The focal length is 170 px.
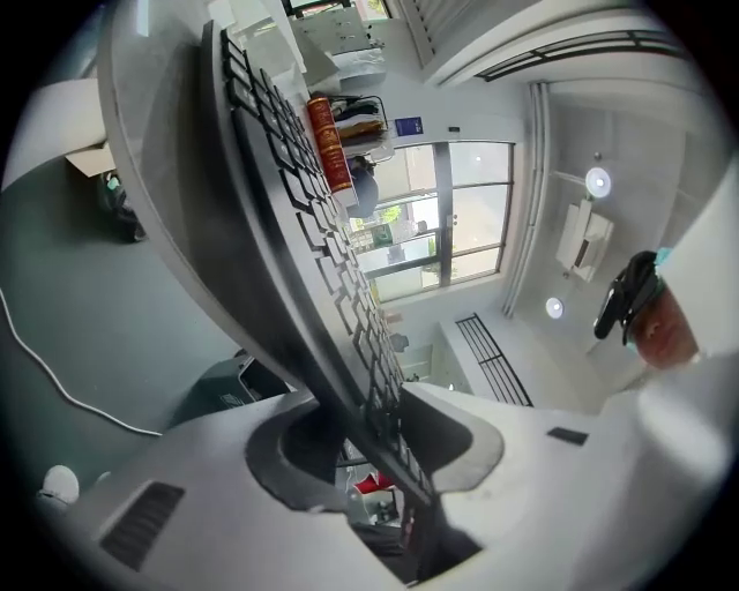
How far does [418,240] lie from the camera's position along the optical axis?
3.72m

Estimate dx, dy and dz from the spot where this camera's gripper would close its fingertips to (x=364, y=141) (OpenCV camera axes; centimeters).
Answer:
(-11.0, -220.2, 182.7)

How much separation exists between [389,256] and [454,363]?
317.1 cm

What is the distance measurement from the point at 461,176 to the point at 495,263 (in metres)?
2.66

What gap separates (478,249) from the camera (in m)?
3.98

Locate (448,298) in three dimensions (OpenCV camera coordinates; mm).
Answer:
(1989, 54, 4283)

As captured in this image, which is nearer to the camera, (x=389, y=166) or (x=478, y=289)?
(x=389, y=166)

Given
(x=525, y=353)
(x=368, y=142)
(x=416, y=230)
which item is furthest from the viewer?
(x=525, y=353)

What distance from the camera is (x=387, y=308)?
422.9 cm

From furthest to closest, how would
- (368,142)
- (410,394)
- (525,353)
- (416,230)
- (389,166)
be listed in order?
(525,353) > (389,166) > (368,142) > (416,230) > (410,394)

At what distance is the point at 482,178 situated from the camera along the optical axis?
9.690 feet

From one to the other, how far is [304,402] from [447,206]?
13.515 feet

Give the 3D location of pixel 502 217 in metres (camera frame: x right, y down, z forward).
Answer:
(3.308, -1.993, 3.561)

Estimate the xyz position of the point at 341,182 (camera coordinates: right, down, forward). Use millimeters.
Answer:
(-65, -242, 330)

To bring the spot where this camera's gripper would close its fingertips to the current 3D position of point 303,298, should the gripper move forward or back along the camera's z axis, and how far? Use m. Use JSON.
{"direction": "back", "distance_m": 0.056}

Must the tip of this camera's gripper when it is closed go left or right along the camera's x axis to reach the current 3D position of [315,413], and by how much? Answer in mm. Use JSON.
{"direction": "left", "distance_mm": 33}

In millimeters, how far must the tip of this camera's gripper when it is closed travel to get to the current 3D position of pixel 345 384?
53

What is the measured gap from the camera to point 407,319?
4457 millimetres

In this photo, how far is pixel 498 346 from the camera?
3.82 m

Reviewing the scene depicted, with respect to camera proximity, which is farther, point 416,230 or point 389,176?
point 389,176

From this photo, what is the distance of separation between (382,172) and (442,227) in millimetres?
1731

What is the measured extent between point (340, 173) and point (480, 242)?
470.2 centimetres

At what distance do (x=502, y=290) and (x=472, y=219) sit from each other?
2.36 m

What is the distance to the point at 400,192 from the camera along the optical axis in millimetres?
3103

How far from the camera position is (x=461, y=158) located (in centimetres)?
269.4

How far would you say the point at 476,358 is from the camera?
3.78 m
